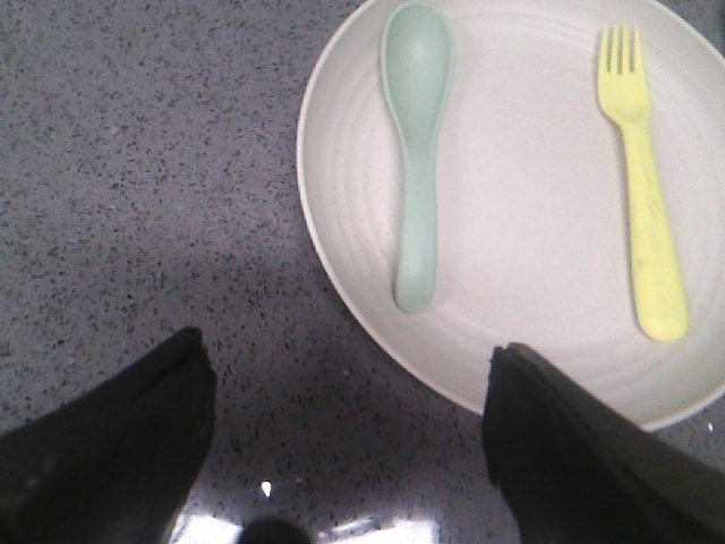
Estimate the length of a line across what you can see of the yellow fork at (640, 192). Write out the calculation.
Actual size ≈ 16.1 cm
Endpoints: (612, 28), (667, 342)
Size in the image = sqrt((667 - 612)^2 + (342 - 28)^2) = 319 px
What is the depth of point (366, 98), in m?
0.27
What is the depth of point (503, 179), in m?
0.27
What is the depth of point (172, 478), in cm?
9.2
